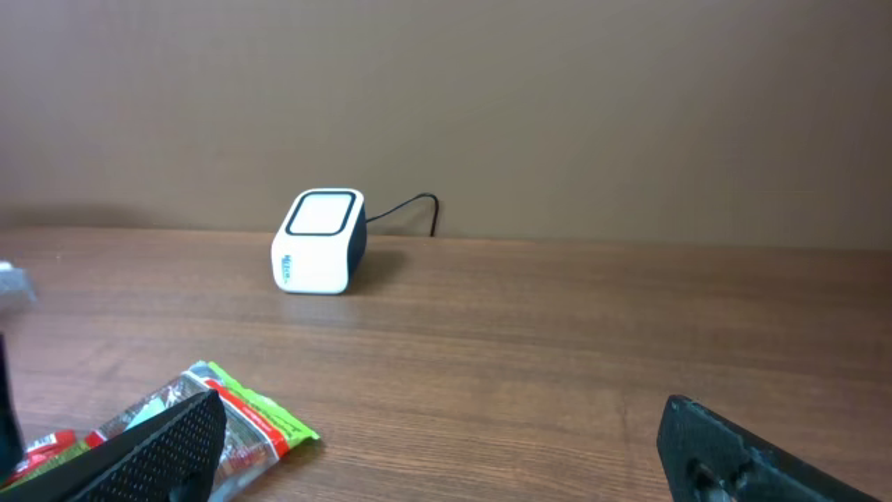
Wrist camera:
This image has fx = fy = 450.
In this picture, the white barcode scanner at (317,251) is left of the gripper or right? The white barcode scanner at (317,251) is positioned to the gripper's left.
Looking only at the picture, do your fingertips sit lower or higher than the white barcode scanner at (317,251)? The fingertips are lower in the picture.
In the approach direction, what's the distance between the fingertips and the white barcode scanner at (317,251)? Moving straight along its axis, the tool tip reaches the level of the white barcode scanner at (317,251) after 14.7 in.
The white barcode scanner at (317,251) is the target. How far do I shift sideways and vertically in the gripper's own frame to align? To line the gripper up with the white barcode scanner at (317,251) in its own frame, it should move 5.4 in left and 5.3 in down.
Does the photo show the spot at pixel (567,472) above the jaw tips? No.
